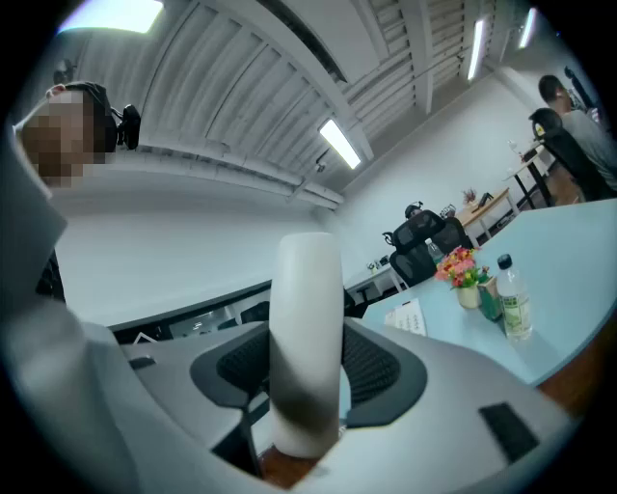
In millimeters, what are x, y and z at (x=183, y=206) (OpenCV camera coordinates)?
(-1461, -467, 1361)

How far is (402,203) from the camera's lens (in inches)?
102.04

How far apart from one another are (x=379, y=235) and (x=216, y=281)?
2.97 meters

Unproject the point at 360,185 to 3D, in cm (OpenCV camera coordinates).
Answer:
(117.7, -141.4, 311.7)

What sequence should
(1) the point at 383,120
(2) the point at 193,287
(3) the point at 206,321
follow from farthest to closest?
(1) the point at 383,120 > (3) the point at 206,321 > (2) the point at 193,287

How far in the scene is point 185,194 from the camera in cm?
144.5

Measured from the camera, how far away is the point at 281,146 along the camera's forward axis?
75.32 inches

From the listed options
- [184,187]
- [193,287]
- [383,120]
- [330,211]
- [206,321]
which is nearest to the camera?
[193,287]

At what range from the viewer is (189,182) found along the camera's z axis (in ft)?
5.06

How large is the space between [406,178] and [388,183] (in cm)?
37.5

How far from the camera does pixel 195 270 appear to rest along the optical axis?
3.835 ft

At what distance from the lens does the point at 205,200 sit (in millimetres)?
1637

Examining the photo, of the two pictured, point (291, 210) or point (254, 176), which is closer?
point (254, 176)

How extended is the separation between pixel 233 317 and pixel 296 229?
1854mm

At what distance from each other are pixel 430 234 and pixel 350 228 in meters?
2.58

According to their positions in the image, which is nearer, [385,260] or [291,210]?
[385,260]

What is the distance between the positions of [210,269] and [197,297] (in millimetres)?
316

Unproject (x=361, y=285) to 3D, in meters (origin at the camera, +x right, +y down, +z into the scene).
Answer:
(0.808, 0.593, 2.157)

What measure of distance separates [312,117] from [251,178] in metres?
1.27

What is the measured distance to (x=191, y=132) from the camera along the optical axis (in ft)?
3.61

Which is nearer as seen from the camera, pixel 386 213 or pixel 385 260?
pixel 385 260

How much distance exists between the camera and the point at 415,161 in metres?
2.35

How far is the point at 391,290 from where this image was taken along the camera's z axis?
9.256 feet
